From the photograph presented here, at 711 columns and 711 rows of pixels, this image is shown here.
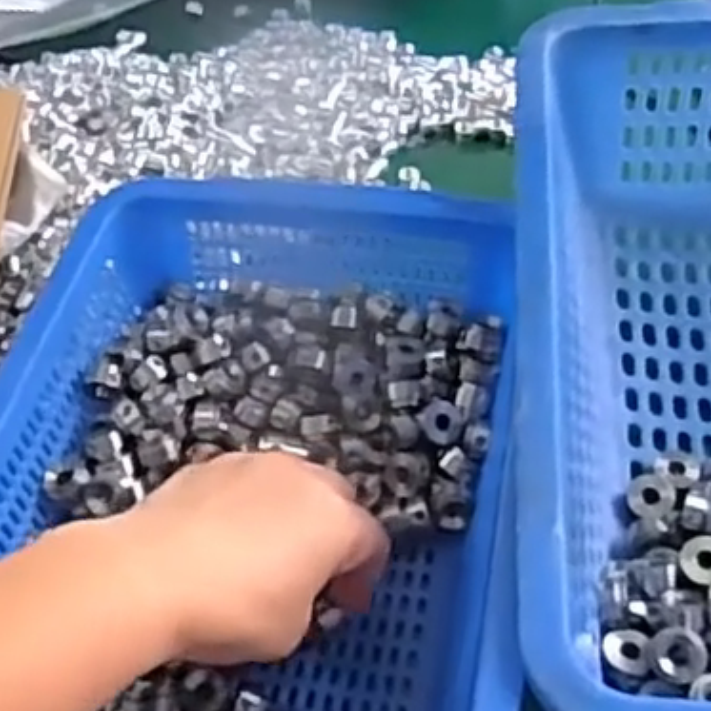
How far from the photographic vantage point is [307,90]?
731mm

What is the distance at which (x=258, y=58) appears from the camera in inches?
30.15

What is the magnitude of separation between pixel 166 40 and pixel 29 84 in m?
0.108

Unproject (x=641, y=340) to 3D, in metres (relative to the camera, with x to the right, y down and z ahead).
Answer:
(0.140, -0.008, 0.583)

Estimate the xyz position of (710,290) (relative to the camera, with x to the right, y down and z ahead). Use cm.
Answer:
(17.9, -3.4, 60.0)

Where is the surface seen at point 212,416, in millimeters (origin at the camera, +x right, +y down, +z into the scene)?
(-65, 27, 528)

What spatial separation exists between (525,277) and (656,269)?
0.160m

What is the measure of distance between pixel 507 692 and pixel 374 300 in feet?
0.711

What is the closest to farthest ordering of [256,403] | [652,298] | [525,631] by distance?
[525,631] < [256,403] < [652,298]

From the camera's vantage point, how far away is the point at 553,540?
40.3 centimetres

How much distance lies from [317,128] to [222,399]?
0.238m

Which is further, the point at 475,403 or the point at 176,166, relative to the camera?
the point at 176,166

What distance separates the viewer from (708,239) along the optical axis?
61.2cm

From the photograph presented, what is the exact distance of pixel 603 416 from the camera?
1.806ft

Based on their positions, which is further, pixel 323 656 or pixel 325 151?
pixel 325 151

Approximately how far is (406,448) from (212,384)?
9.5 centimetres

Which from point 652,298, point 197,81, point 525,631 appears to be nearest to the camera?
point 525,631

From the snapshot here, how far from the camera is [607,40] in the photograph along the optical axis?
1.843 ft

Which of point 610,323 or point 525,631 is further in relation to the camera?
point 610,323

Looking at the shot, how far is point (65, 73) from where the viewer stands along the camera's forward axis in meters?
0.772

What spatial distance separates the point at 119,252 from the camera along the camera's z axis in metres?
0.557

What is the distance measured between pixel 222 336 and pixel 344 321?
0.203ft

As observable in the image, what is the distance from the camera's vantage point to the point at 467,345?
0.542 meters
